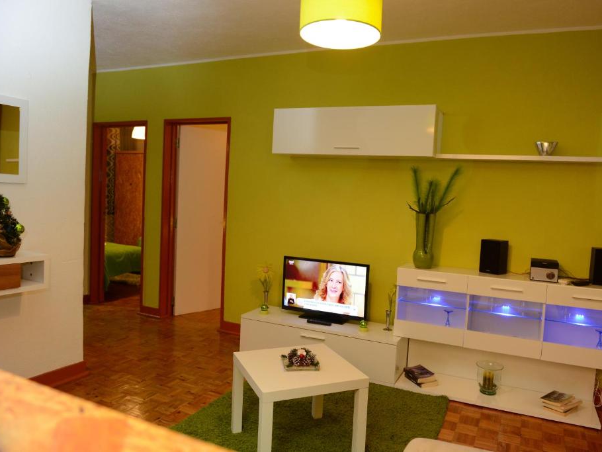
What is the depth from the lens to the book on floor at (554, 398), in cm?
335.7
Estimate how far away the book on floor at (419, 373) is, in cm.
369.1
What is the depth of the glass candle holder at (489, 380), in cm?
355.0
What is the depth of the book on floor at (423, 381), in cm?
362.3
